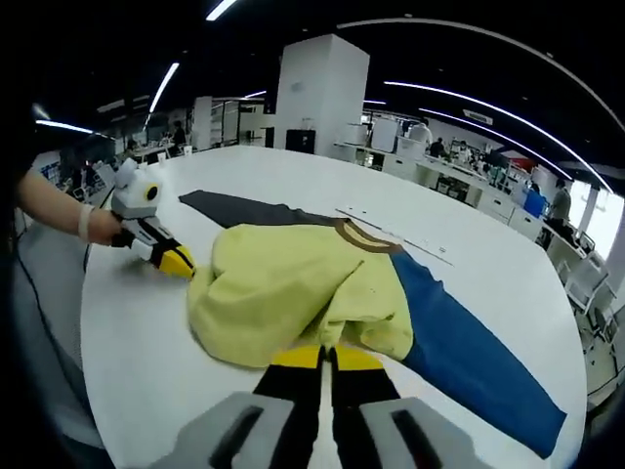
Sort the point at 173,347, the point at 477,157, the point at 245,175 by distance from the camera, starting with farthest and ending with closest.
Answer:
the point at 477,157 > the point at 245,175 > the point at 173,347

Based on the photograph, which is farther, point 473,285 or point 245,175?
point 245,175

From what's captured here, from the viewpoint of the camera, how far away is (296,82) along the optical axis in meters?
2.312

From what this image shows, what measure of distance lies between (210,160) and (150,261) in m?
0.986

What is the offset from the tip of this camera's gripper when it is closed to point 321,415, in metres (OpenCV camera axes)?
(-0.013, 0.082, 0.002)

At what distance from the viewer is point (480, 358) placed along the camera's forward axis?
0.170m

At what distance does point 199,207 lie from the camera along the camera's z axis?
0.422m

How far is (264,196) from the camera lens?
507mm

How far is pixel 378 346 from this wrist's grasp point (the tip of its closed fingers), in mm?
85

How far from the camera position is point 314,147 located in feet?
8.308

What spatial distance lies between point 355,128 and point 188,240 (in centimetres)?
248.9

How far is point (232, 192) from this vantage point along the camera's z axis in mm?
520

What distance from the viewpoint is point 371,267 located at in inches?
11.63

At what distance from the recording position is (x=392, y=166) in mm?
2082

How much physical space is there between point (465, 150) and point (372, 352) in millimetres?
6221

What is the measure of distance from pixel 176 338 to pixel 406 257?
13.78 inches

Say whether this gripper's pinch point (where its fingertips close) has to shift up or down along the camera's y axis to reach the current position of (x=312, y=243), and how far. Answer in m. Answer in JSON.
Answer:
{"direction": "up", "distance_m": 0.064}

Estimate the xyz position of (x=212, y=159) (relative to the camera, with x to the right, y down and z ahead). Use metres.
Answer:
(-0.633, -0.509, 0.965)

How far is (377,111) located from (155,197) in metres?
6.825

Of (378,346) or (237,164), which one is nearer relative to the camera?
(378,346)

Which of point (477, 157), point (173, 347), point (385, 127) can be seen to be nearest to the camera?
point (173, 347)

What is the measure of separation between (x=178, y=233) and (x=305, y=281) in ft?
0.996

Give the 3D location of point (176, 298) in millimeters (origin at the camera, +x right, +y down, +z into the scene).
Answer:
(-187, 62, 207)

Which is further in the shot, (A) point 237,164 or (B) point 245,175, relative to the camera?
(A) point 237,164

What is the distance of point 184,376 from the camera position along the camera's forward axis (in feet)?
0.434

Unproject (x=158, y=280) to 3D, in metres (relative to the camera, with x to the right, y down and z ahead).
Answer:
(-0.237, 0.045, 0.223)

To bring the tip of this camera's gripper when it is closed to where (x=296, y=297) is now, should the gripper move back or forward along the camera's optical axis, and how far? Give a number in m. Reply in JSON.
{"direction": "forward", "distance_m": 0.062}
